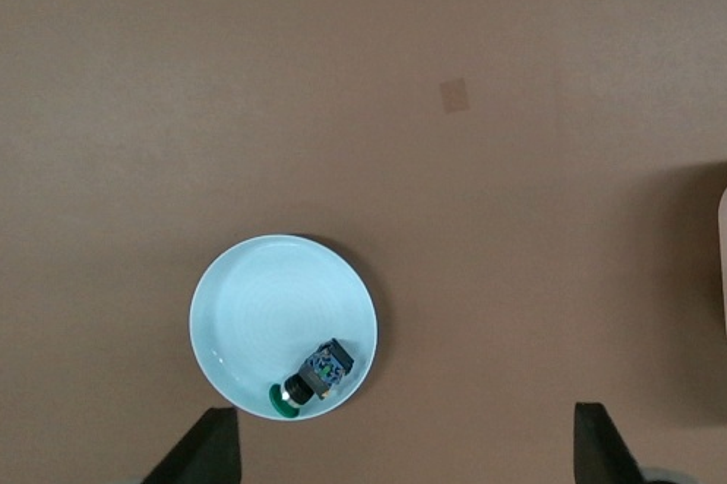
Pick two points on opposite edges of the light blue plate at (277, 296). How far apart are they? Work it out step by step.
Physical span ≈ 18.4 cm
Edge pixels: (190, 328), (376, 328)
Span in the image = 376 - 190 = 186 px
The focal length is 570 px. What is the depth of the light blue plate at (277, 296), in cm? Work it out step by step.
Depth = focal length * physical span / span in the image = 570 * 18.4 / 186 = 56.4 cm
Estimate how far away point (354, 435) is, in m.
0.573
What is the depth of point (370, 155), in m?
0.544
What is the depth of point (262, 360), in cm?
56.7
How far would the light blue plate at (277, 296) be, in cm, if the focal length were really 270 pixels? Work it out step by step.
Depth = focal length * physical span / span in the image = 270 * 18.4 / 186 = 26.7 cm
